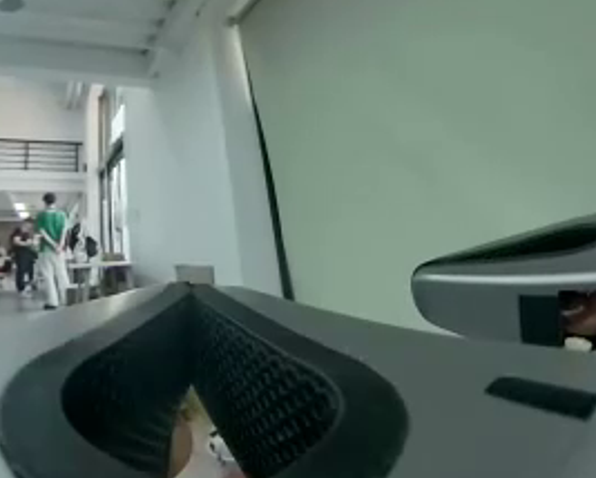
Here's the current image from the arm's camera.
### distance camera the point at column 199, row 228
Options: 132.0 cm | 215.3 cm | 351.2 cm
215.3 cm

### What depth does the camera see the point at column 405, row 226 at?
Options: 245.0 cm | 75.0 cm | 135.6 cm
135.6 cm

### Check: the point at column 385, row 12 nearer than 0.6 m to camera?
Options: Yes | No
No

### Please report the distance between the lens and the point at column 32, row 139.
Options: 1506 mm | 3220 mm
3220 mm

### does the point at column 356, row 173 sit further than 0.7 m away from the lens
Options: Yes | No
Yes

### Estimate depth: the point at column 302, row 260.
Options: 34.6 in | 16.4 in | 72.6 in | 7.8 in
72.6 in

